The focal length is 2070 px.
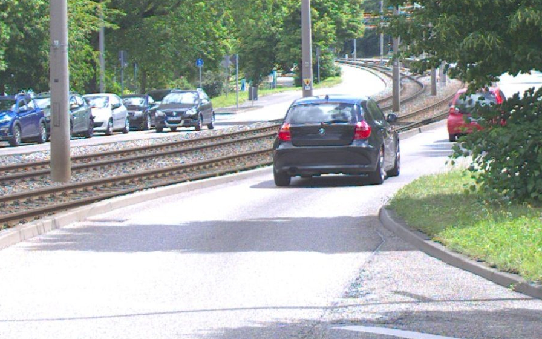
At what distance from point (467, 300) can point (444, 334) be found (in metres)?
2.36

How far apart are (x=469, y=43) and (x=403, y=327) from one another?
9073 mm

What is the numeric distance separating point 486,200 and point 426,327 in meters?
9.99

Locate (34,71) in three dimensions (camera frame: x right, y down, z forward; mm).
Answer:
(-8842, -3636, 77535)

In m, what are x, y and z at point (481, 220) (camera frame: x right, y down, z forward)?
(2.14, 0.51, 21.00)

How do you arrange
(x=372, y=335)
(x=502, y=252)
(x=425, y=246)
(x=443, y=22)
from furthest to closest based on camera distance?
(x=443, y=22) → (x=425, y=246) → (x=502, y=252) → (x=372, y=335)

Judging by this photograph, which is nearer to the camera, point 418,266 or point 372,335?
point 372,335

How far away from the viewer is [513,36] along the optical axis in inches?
859

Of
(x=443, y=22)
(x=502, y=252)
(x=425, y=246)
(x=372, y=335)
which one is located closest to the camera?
(x=372, y=335)

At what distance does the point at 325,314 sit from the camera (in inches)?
561

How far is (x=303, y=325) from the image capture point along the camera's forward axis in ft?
44.4

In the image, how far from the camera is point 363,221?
2407cm

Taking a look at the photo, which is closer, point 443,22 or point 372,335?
point 372,335

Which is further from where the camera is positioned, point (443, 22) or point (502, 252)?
point (443, 22)

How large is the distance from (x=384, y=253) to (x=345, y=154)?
460 inches

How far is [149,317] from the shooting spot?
45.6 feet

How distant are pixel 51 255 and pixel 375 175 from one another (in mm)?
13001

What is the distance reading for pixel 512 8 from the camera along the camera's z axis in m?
21.7

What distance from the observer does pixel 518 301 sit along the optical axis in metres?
15.3

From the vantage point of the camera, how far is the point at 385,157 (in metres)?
31.6

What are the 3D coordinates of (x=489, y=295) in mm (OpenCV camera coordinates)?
(1666, 949, 15807)

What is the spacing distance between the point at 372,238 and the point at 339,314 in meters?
7.27

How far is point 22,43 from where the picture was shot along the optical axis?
67.6 metres
